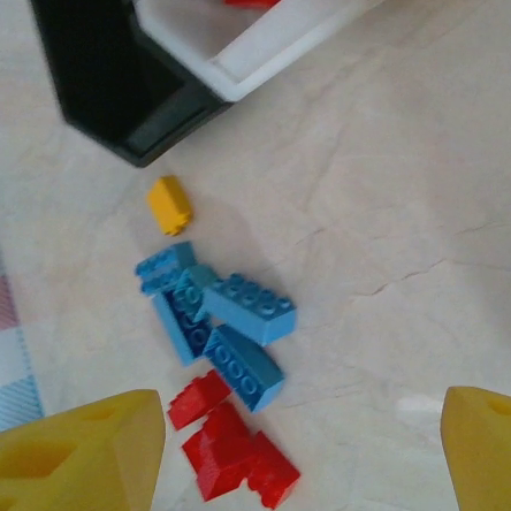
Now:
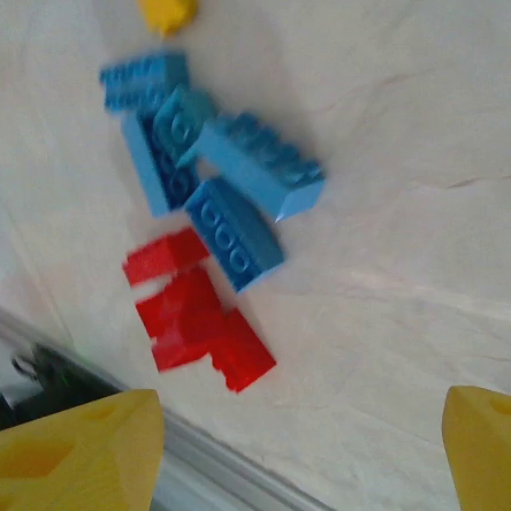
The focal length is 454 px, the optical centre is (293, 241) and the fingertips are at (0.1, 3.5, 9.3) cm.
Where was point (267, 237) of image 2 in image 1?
[267, 363]
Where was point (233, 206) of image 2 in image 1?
[236, 344]
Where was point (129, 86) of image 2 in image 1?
[156, 273]
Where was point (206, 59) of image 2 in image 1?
[203, 244]
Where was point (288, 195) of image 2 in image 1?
[266, 324]
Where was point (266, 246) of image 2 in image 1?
[267, 370]
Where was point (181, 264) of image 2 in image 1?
[211, 402]
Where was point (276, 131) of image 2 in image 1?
[256, 282]
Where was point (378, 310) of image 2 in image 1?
[358, 402]
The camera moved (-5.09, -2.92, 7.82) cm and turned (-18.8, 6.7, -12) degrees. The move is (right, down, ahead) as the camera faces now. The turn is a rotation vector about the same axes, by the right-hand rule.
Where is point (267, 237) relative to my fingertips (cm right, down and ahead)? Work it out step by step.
Same point in image 1: (267, 363)
Lens distortion: small
Corrected for the turn = (267, 363) rotated by (18.8, -6.7, 12) degrees = (206, 199)
Parallax in x = 206 - 267 = -61 px
Pixels from centre = 206 - 293 = -87 px
Depth = (focal length * move right - pixels from centre * move ahead) / parallax = (454 * (-5.09) - (-87) * 7.82) / (-61) = (-2310.86 - (-680.34)) / (-61) = -1630.52 / (-61) = 26.7 cm
Right of the camera = (x - centre x) * depth / focal length = (267 - 293) * 26.7 / 454 = -1.5 cm
Down from the camera = (y - centre y) * depth / focal length = (237 - 241) * 26.7 / 454 = -0.2 cm
From the fingertips = (right, down, depth) - fingertips = (-1.5, -0.2, 26.7) - (0.1, 3.5, 9.3) = (-1.6, -3.7, 17.4) cm
Between the fingers? no
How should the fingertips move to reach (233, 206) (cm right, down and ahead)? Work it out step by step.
Same point in image 1: (236, 344)
Lens distortion: small
Corrected for the turn = (236, 344) rotated by (18.8, -6.7, 12) degrees = (177, 175)
Parallax in x = 177 - 233 = -56 px
Pixels from centre = 177 - 293 = -116 px
Depth = (focal length * move right - pixels from centre * move ahead) / parallax = (454 * (-5.09) - (-116) * 7.82) / (-56) = (-2310.86 - (-907.12)) / (-56) = -1403.74 / (-56) = 25.1 cm
Right of the camera = (x - centre x) * depth / focal length = (233 - 293) * 25.1 / 454 = -3.3 cm
Down from the camera = (y - centre y) * depth / focal length = (206 - 241) * 25.1 / 454 = -1.9 cm
From the fingertips = (right, down, depth) - fingertips = (-3.3, -1.9, 25.1) - (0.1, 3.5, 9.3) = (-3.4, -5.4, 15.8) cm
Between the fingers? no
